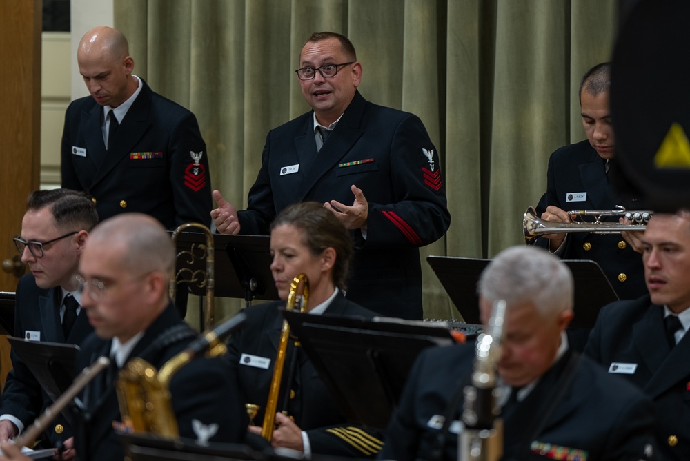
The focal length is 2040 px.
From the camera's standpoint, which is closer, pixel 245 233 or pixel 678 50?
pixel 678 50

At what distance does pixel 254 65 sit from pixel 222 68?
14.0 inches

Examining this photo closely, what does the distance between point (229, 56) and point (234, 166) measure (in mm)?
578

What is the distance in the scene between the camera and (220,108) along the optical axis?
10828 mm

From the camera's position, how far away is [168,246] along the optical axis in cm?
473

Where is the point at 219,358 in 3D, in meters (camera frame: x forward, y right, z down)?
(4.51, -0.28, 0.28)

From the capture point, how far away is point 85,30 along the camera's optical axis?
1117cm

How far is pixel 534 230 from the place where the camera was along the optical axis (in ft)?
24.2

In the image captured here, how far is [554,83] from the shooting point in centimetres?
937

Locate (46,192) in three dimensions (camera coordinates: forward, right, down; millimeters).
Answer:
(7031, -1027, -129)

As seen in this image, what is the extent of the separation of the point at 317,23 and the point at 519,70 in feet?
4.26

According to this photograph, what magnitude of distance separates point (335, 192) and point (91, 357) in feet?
9.26

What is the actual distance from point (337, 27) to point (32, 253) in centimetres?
381

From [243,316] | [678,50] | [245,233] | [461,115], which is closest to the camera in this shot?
[678,50]

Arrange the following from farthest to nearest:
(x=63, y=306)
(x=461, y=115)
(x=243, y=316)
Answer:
(x=461, y=115), (x=63, y=306), (x=243, y=316)

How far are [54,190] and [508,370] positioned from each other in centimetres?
317

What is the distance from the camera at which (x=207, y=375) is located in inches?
170

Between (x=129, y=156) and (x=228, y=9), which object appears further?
(x=228, y=9)

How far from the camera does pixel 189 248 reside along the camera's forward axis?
24.7 feet

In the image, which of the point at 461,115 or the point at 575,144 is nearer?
the point at 575,144

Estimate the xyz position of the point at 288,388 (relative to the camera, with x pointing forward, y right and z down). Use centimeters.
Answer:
(616, -17, 48)

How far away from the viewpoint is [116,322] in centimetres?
464

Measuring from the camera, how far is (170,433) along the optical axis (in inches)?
158
